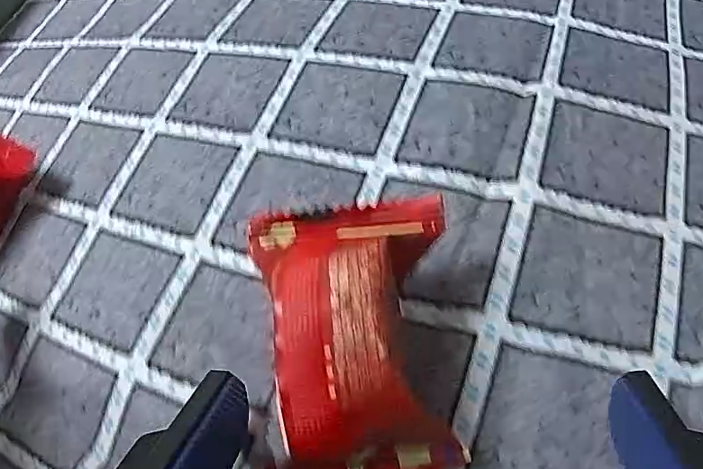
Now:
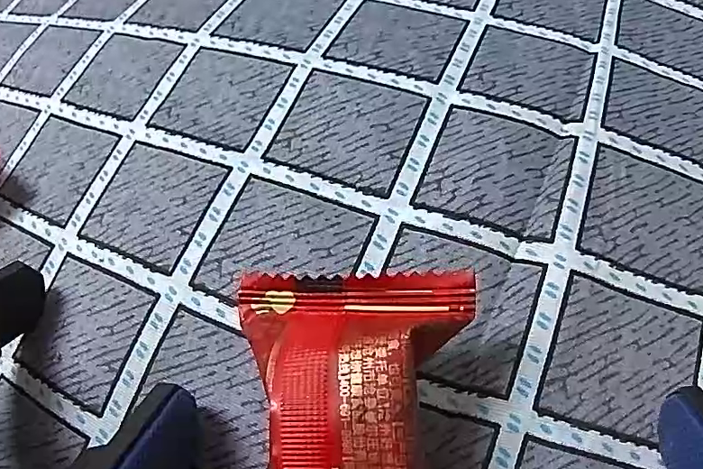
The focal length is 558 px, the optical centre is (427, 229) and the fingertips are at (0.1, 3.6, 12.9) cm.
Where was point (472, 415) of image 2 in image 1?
[453, 327]
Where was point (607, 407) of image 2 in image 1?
[574, 314]
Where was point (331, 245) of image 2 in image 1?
[326, 198]
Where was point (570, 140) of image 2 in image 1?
[530, 97]
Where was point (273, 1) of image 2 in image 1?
[269, 9]
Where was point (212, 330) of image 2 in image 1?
[229, 278]
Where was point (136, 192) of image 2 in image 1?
[160, 174]
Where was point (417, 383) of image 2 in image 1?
[402, 299]
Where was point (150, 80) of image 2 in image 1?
[167, 83]
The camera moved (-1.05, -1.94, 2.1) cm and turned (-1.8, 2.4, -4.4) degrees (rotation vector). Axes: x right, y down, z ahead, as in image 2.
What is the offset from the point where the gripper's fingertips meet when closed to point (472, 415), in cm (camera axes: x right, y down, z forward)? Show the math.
In image 1: (453, 327)
Lens distortion: small
Corrected for the turn = (453, 327) rotated by (1.8, -2.4, 4.4) degrees = (423, 310)
Parallax in y = 310 - 415 = -105 px
Pixels from centre = 310 - 229 = 81 px
Depth = (focal length × move down - pixels from centre × move ahead) / parallax = (558 × (-1.94) - 81 × 2.1) / (-105) = (-1082.52 - 170.1) / (-105) = -1252.62 / (-105) = 11.9 cm
Right of the camera = (x - centre x) × depth / focal length = (472 - 427) × 11.9 / 558 = 1.0 cm
Down from the camera = (y - centre y) × depth / focal length = (415 - 229) × 11.9 / 558 = 4.0 cm
From the fingertips = (right, down, depth) - fingertips = (1.0, 4.0, 11.9) - (0.1, 3.6, 12.9) = (0.9, 0.4, -1.0) cm
Is that point where the fingertips would close? yes
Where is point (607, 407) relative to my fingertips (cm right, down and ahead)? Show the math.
In image 1: (574, 314)
Lens distortion: too large to triangulate
Depth by eye ≈ 11.2 cm
Right of the camera ≈ 3.9 cm
Down from the camera ≈ 3.8 cm
From the fingertips = (right, down, depth) - fingertips = (3.9, 3.8, 11.2) - (0.1, 3.6, 12.9) = (3.8, 0.2, -1.7) cm
Is that point where the fingertips would close? maybe
